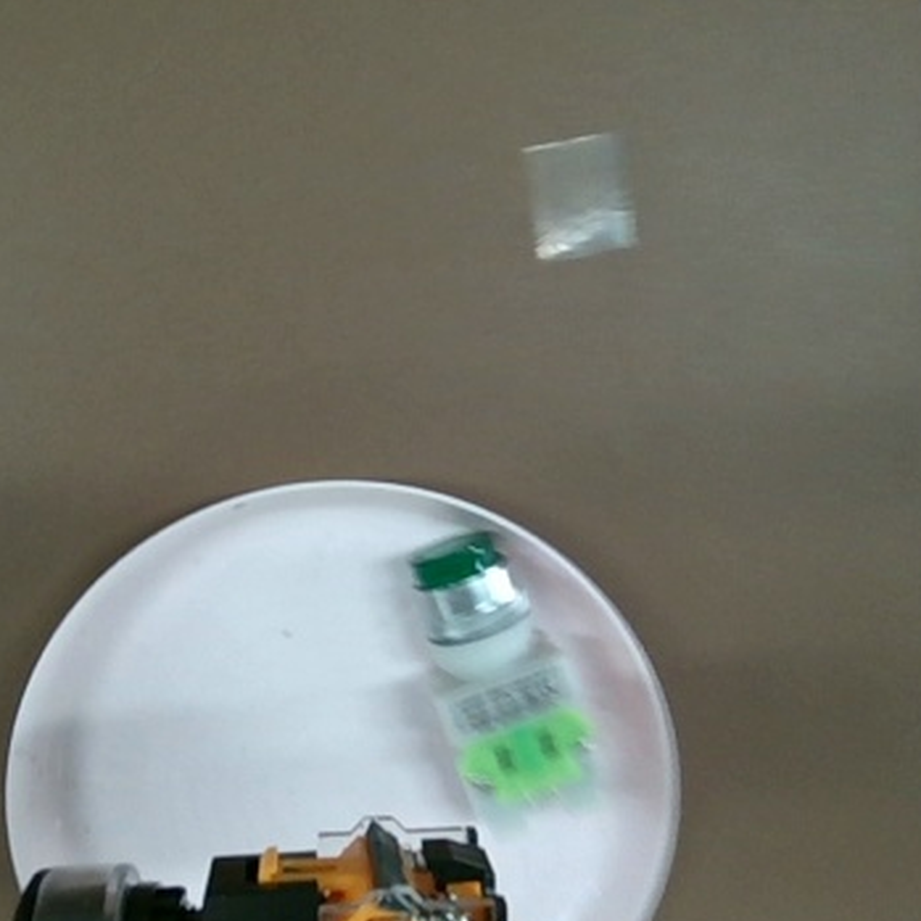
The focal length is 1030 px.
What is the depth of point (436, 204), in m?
0.267
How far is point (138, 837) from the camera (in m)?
0.296
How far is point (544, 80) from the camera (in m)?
0.261
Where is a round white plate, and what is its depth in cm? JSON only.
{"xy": [230, 703], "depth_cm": 29.0}
